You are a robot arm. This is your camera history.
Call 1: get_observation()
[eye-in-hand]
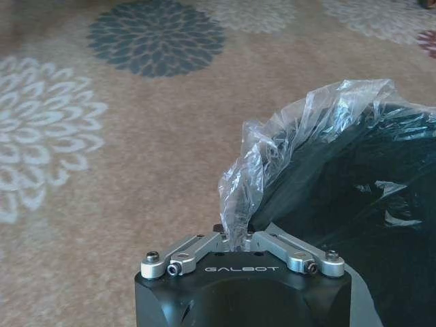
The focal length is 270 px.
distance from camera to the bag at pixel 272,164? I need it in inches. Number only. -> 7
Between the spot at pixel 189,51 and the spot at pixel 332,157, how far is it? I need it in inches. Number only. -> 24
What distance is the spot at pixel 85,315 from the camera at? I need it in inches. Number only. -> 15
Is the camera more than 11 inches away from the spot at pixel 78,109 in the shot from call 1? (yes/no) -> Yes.
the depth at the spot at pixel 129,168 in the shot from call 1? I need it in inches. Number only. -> 20
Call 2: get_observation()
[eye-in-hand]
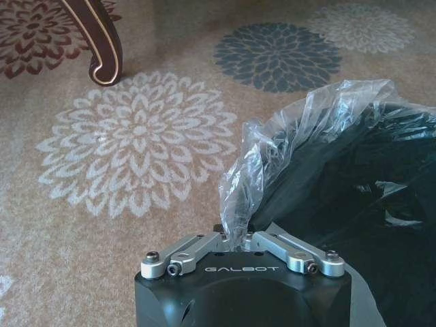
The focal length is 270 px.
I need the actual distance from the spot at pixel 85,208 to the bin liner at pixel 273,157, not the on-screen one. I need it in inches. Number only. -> 17
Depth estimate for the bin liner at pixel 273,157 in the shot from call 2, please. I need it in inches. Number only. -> 7
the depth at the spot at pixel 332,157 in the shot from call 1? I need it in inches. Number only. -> 8
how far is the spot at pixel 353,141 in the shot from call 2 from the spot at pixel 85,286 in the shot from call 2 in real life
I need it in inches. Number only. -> 17
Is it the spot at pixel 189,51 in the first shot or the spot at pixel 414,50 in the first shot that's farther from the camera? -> spot at pixel 414,50 in the first shot
